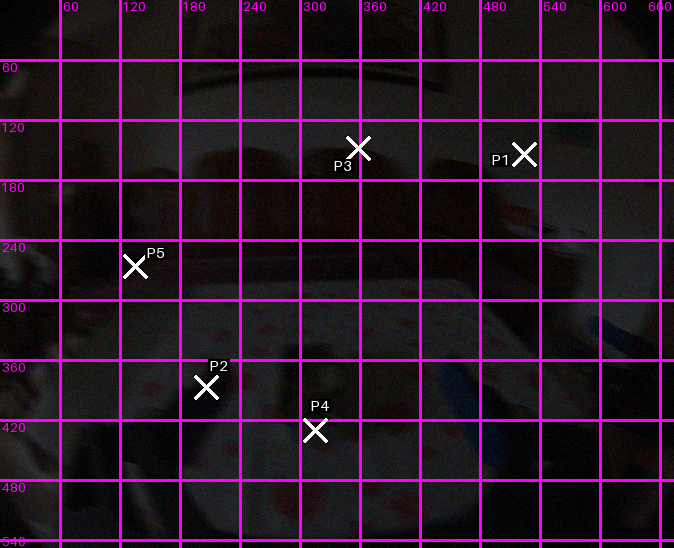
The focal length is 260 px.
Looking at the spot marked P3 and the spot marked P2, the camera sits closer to the spot marked P2.
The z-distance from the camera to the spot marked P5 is 1.37 meters.
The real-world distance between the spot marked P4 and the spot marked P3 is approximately 1.53 meters.
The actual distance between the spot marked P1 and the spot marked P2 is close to 2.34 meters.
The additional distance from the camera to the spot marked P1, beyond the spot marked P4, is 1.10 meters.
